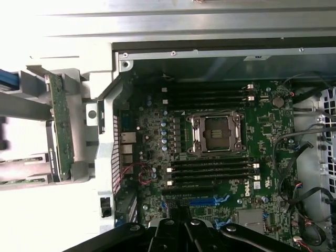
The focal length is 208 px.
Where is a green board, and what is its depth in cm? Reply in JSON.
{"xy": [63, 131], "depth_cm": 31.6}
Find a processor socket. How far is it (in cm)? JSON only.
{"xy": [217, 132], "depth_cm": 36.1}
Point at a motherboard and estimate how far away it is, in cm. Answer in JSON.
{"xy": [262, 126], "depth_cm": 36.6}
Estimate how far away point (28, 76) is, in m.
0.349
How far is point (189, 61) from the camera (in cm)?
24.6
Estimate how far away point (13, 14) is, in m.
0.382
